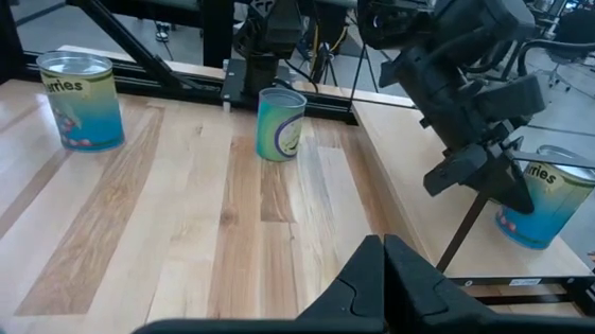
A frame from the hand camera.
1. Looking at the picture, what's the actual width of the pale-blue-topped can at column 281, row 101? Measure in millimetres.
61mm
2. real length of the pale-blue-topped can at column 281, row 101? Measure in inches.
4.1in
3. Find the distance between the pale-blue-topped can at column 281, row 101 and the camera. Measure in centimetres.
47.5cm
